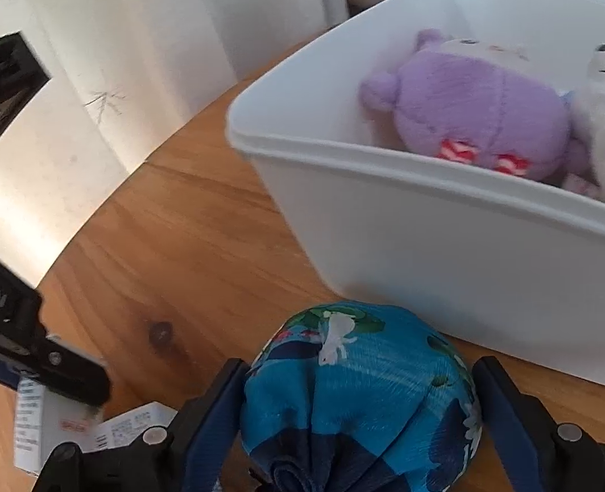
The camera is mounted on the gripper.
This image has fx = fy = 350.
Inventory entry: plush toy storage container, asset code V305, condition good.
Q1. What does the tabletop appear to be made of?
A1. Brown, grained wood

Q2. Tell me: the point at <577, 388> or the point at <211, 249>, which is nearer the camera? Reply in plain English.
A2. Pretty sure it's the point at <577, 388>.

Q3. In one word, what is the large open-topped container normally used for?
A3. Storage

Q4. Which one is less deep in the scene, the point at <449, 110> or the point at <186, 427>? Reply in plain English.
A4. The point at <186, 427> is closest.

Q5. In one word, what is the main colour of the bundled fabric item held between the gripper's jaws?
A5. Blue

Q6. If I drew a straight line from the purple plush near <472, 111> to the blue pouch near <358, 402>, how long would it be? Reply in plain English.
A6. Around 13.0 centimeters.

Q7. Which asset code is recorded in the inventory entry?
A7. V305

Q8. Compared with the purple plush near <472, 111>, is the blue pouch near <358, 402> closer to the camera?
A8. Yes

